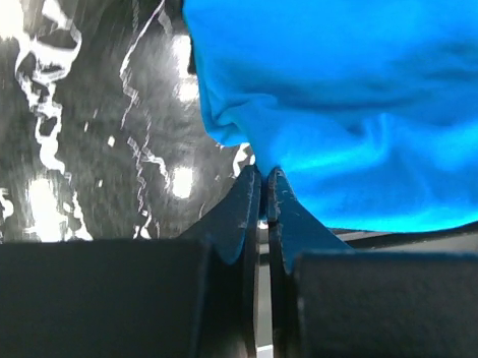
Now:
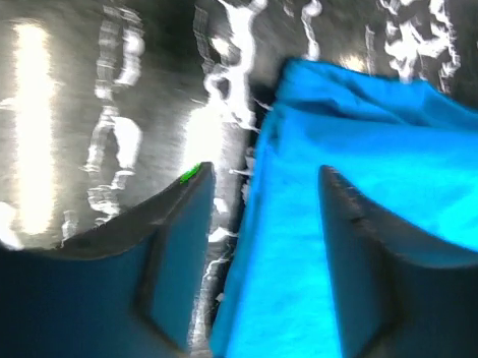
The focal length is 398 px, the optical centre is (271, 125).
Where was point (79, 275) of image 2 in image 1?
on the gripper
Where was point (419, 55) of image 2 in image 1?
out of view
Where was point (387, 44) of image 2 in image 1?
out of view
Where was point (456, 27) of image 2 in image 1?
out of view
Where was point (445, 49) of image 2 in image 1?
out of view
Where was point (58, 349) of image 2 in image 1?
on the gripper
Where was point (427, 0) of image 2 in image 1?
out of view
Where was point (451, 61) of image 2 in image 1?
out of view
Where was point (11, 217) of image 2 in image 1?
out of view
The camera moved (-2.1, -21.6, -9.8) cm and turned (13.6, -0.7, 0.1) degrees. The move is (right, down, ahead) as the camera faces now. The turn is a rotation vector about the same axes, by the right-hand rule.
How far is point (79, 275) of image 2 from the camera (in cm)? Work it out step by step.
Match in image 1: it moves with the camera, so can't triangulate
Depth ≈ 4.6 cm
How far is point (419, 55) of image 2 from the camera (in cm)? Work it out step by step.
Match in image 1: out of view, so can't triangulate
Depth ≈ 23.1 cm
